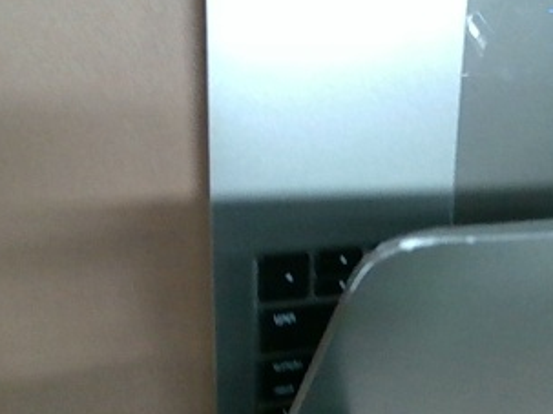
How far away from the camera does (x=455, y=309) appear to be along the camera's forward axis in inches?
6.18

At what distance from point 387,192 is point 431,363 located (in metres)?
0.078

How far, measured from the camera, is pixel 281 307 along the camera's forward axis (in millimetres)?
236

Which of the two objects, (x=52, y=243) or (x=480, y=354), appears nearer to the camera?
(x=480, y=354)

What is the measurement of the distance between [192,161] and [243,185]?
0.017 metres

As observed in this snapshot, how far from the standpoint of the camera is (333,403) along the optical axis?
0.171 m

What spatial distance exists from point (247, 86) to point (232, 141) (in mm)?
17

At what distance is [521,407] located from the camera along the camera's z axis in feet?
0.661

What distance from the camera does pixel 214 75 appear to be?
211 millimetres

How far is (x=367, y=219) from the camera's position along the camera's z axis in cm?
23.6

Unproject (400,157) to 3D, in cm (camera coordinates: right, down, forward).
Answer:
(4.2, -1.6, 23.3)

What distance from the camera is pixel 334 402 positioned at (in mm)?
171

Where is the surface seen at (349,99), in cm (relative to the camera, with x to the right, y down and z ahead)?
(2.3, -3.4, 22.4)

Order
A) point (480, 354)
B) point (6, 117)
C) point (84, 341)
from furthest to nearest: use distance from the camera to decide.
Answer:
point (84, 341) → point (6, 117) → point (480, 354)

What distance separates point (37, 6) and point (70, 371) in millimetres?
109

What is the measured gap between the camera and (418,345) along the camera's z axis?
163 millimetres

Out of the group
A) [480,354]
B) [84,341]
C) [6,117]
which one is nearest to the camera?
[480,354]

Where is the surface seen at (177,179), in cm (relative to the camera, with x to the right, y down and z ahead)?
(-3.0, -0.8, 22.3)

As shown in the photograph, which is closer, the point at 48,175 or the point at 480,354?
the point at 480,354

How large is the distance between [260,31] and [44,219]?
8.3 cm

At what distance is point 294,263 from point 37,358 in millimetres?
84

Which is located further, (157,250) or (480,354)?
(157,250)

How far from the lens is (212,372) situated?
0.242 meters
